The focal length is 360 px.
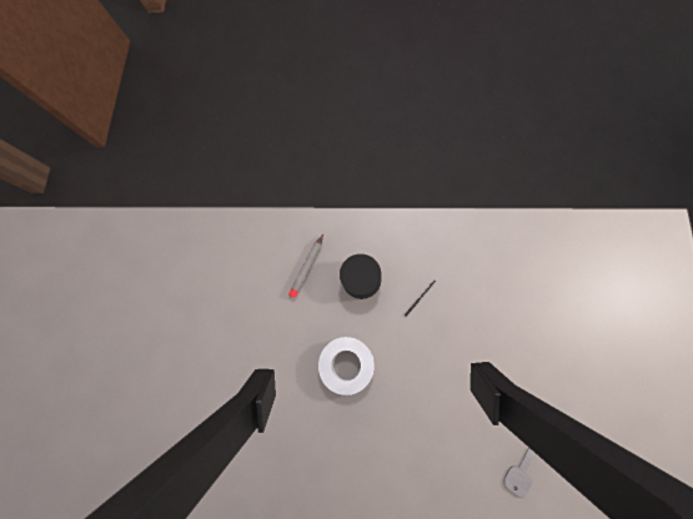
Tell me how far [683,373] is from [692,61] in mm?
1607

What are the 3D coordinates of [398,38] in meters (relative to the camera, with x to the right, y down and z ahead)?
(0.219, -0.921, 1.511)

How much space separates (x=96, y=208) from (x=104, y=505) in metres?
0.515

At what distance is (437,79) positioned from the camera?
1.441 m

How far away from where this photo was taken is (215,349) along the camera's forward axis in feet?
1.399

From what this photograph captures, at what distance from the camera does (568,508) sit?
1.157 ft

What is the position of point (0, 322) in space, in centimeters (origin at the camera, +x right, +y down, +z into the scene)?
(-44.0, 8.0, 46.2)

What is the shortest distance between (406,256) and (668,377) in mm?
295

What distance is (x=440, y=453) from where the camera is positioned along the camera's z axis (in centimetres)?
37.6

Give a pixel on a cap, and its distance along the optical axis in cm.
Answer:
(360, 276), 40.2 cm

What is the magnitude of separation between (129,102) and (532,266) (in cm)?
175.1

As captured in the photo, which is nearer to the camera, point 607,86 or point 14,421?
point 14,421

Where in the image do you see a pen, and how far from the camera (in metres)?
(305, 268), 0.432 metres

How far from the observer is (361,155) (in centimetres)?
138.4

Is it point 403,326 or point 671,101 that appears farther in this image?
point 671,101

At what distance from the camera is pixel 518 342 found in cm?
39.7

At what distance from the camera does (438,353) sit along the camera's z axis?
1.318 ft

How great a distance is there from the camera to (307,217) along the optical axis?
0.460 meters

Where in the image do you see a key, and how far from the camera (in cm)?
(520, 475), 36.1 cm

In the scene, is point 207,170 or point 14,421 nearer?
point 14,421
